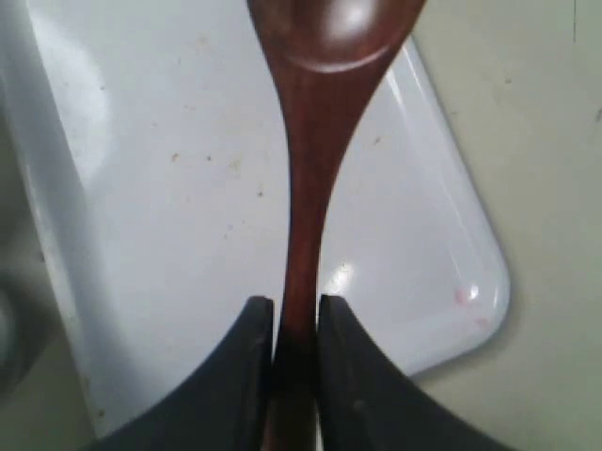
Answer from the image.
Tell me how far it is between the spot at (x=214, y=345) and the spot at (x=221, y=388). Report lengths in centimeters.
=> 13.2 centimeters
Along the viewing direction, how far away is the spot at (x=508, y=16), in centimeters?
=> 24.2 centimeters
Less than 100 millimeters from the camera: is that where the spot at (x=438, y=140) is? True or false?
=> false
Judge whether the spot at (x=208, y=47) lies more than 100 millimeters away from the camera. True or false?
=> true
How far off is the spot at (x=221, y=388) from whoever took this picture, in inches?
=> 3.0 inches
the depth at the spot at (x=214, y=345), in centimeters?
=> 20.1 centimeters
